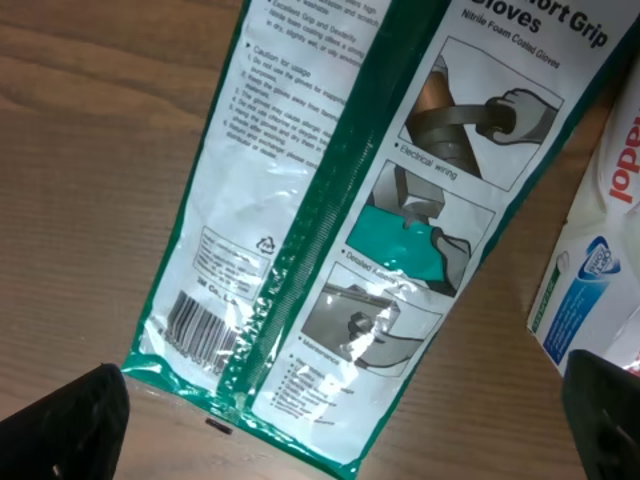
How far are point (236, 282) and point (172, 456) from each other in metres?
0.14

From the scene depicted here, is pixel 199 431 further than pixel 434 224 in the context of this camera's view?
Yes

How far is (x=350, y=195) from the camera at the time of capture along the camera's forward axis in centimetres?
17.5

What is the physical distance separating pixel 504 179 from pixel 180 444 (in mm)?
233

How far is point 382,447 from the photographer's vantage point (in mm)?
234

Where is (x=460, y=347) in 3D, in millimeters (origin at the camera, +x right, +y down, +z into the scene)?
(68, 52, 206)

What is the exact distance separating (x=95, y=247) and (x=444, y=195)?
0.576ft

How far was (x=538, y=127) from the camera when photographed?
0.514ft

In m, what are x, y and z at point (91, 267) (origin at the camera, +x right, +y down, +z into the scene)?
(-0.120, 0.014, 0.230)

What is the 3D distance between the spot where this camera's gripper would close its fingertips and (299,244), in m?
0.10

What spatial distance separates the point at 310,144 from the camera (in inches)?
6.93

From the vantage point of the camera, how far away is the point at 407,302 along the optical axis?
0.18 metres

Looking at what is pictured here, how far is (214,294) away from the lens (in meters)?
0.20

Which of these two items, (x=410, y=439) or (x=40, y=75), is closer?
(x=40, y=75)

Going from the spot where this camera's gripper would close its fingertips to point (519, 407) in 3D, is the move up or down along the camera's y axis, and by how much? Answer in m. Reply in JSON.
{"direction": "down", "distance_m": 0.049}

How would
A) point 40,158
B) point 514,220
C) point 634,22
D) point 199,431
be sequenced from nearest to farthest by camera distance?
1. point 634,22
2. point 514,220
3. point 40,158
4. point 199,431

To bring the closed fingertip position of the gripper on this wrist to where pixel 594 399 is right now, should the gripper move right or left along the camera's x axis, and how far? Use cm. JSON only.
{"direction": "right", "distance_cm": 5.0}

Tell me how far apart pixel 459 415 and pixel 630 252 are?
119 millimetres

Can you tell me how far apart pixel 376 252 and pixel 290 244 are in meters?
0.04

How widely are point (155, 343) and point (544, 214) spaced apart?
19.6 centimetres

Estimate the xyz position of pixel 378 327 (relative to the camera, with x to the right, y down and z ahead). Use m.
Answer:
(0.025, 0.037, 0.185)

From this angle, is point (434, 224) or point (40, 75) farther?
point (40, 75)

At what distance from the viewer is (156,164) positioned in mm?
205

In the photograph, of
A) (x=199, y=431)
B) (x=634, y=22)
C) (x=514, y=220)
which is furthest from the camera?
(x=199, y=431)

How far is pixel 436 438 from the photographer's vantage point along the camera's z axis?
225mm

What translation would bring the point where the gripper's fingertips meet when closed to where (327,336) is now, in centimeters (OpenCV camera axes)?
(0.0, 0.9, 9.8)

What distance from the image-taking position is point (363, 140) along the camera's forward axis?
16.9 cm
